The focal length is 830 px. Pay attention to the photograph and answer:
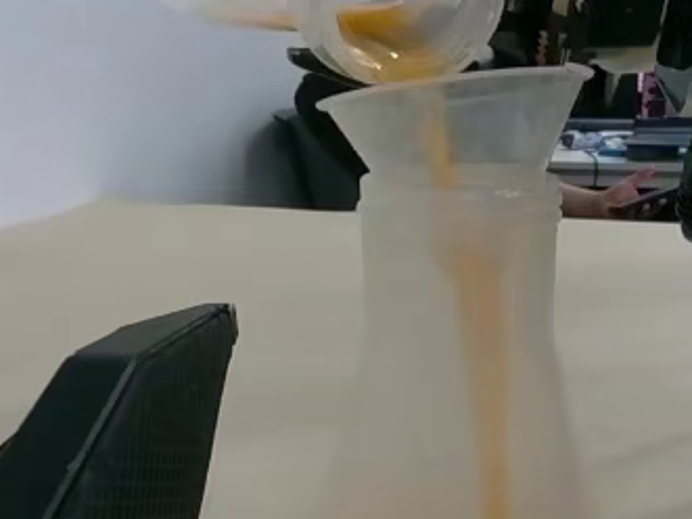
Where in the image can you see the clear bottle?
(458, 474)

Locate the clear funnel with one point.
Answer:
(450,126)

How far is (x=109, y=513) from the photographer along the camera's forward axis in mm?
67

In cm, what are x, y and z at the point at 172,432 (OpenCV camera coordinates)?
(-1.6, 1.6, 8.0)

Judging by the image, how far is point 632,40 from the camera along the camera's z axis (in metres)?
0.208

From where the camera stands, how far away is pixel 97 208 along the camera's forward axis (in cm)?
90.8

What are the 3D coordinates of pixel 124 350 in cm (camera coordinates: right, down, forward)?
(-2.0, 0.9, 8.0)

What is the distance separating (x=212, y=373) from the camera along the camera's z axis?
0.308 ft

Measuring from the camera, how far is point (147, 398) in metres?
0.075

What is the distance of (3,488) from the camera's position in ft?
0.213

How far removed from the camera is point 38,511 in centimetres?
6.1

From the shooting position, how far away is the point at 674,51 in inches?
8.36
